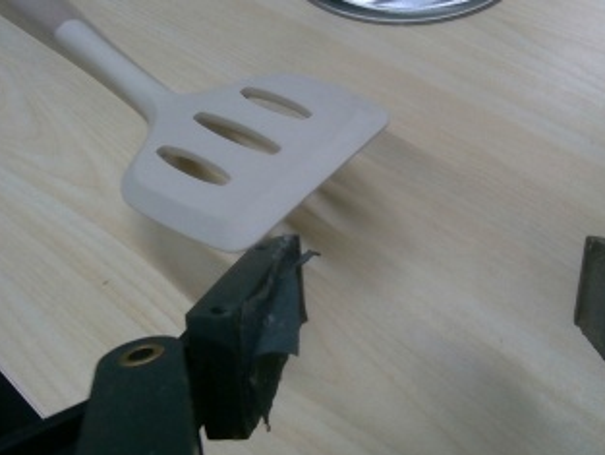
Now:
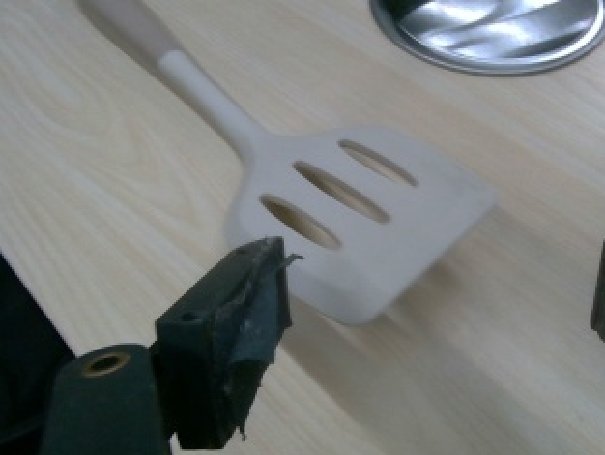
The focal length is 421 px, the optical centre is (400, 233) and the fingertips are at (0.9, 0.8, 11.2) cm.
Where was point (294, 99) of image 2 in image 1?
[205, 61]
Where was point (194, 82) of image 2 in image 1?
[97, 52]
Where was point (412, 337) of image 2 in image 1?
[329, 280]
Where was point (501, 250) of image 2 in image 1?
[418, 187]
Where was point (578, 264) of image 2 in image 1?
[497, 193]
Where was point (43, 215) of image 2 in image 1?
out of view
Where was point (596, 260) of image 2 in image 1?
[515, 188]
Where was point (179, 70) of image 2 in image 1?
[82, 43]
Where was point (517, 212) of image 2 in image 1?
[433, 150]
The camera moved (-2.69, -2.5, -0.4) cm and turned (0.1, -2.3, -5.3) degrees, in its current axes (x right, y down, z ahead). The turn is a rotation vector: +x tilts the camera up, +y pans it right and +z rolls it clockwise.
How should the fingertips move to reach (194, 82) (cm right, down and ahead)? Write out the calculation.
Match in image 1: (97, 52)
Lens distortion: small
Without the rotation = (97, 52) rotated by (-0.1, 2.3, 5.3) degrees = (139, 32)
Shift in x = 139 - 194 = -55 px
Pixels from centre = 139 - 400 = -261 px
Depth = (focal length × move right - pixels from centre × move ahead) / shift = (421 × (-2.69) - (-261) × (-0.4)) / (-55) = (-1132.49 - 104.4) / (-55) = -1236.89 / (-55) = 22.5 cm
Right of the camera ≈ -11.1 cm
Down from the camera ≈ -8.1 cm
Offset = (right, down, depth) - fingertips = (-11.1, -8.1, 22.5) - (0.9, 0.8, 11.2) = (-12.0, -8.9, 11.3) cm
Between the fingers? no
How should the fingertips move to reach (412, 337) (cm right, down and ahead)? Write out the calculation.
Match in image 1: (329, 280)
Lens distortion: small
Without the rotation = (329, 280) rotated by (-0.1, 2.3, 5.3) degrees = (342, 275)
Shift in x = 342 - 412 = -70 px
Pixels from centre = 342 - 400 = -58 px
Depth = (focal length × move right - pixels from centre × move ahead) / shift = (421 × (-2.69) - (-58) × (-0.4)) / (-70) = (-1132.49 - 23.2) / (-70) = -1155.69 / (-70) = 16.5 cm
Right of the camera = (x - centre x) × depth / focal length = (412 - 400) × 16.5 / 421 = 0.5 cm
Down from the camera = (y - centre y) × depth / focal length = (337 - 233) × 16.5 / 421 = 4.1 cm
Offset = (right, down, depth) - fingertips = (0.5, 4.1, 16.5) - (0.9, 0.8, 11.2) = (-0.4, 3.3, 5.3) cm
Between the fingers? no
